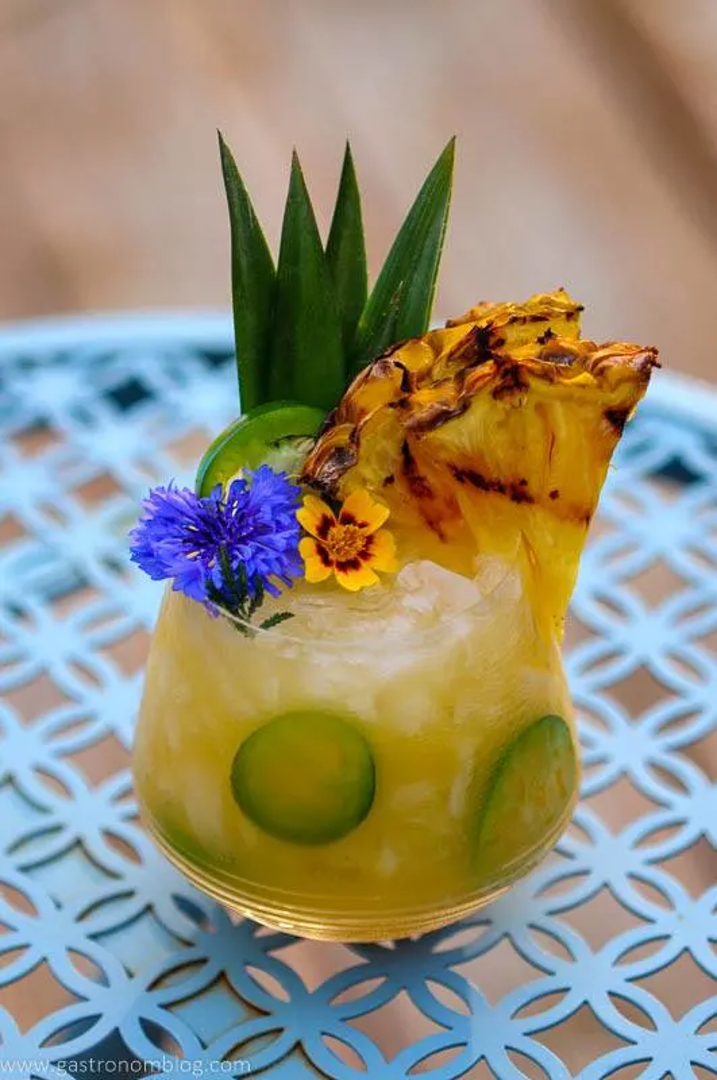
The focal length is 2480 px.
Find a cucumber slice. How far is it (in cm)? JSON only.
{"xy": [527, 794], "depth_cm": 51.3}
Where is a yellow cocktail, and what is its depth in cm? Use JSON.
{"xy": [376, 586], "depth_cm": 49.8}
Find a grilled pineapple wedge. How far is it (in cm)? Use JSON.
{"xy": [490, 439], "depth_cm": 48.5}
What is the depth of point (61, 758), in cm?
58.8
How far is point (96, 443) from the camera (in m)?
0.693
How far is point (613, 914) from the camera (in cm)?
55.4
